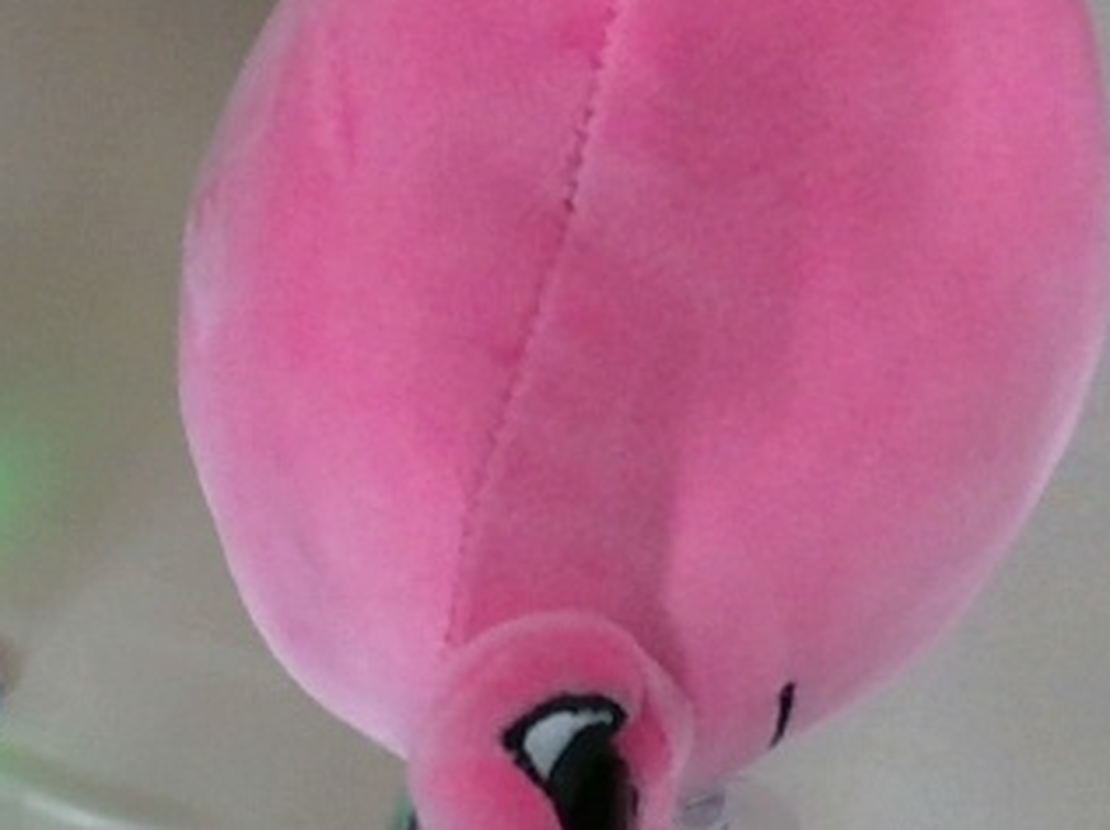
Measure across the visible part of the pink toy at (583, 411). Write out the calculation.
Physical span ≈ 12.6 cm
Endpoints: (216, 147), (915, 650)
Span in pixels = √((915 - 216)² + (650 - 147)²) = 861 px
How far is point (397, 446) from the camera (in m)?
0.17
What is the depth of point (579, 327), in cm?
16.8
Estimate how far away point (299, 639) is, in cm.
17.9
